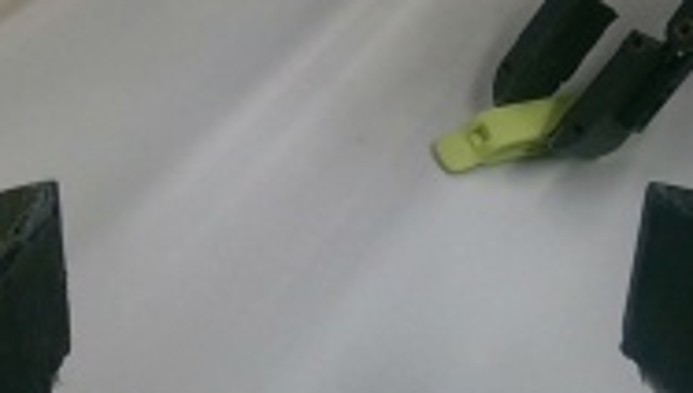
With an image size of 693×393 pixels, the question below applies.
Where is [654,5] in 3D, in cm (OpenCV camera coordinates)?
(11.1, -6.9, 30.1)

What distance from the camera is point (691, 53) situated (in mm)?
215

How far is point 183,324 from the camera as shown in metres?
0.201

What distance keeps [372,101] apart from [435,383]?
9.6 cm

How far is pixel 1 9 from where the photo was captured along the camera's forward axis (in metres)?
0.266

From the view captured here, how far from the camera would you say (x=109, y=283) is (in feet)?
0.675

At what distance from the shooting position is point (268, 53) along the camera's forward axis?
265 mm

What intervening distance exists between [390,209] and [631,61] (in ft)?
0.247

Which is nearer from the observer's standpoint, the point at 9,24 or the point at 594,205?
the point at 594,205

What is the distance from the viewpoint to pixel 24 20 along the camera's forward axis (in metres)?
0.263

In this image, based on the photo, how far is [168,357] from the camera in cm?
19.5

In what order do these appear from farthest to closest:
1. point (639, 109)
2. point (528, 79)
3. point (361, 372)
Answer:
point (528, 79)
point (639, 109)
point (361, 372)

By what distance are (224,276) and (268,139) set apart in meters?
0.050

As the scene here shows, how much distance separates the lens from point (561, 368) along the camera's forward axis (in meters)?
0.205

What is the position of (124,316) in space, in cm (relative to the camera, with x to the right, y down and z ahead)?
(-5.7, 3.0, 20.0)

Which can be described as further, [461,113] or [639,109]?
[461,113]

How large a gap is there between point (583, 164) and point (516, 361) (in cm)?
7.3

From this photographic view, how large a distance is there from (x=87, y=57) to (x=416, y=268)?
127 mm

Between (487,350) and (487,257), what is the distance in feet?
0.093

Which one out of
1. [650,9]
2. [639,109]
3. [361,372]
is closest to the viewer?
[361,372]

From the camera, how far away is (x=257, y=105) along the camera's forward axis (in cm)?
25.0

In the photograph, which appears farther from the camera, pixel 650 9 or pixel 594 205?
pixel 650 9

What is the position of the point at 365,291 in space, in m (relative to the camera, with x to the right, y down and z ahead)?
(0.004, 0.025, 0.213)
